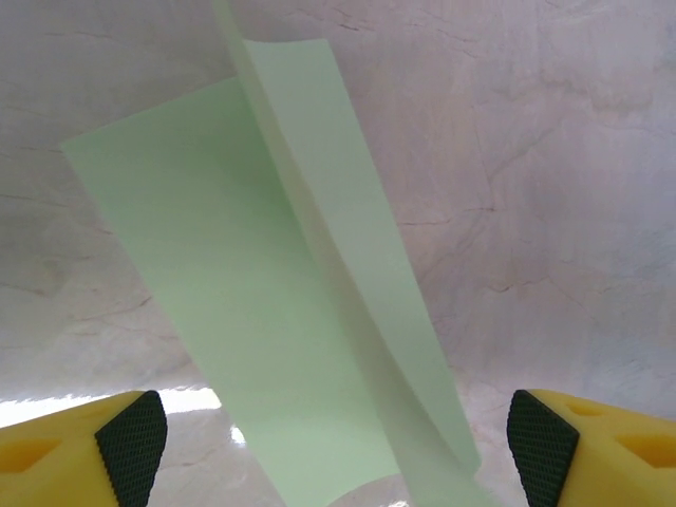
State the distance between the gripper fingertips and the thin pale-green paper sheet near [313, 342]. (in millimeters)
Distance is 87 mm.

